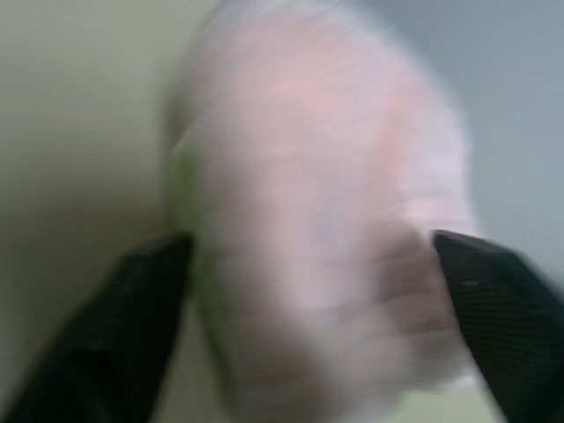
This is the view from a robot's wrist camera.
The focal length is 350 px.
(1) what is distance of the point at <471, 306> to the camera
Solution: 8.2cm
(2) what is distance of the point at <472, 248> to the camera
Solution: 8.2cm
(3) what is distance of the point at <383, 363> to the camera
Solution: 8.3cm
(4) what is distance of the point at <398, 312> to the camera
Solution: 9.1cm
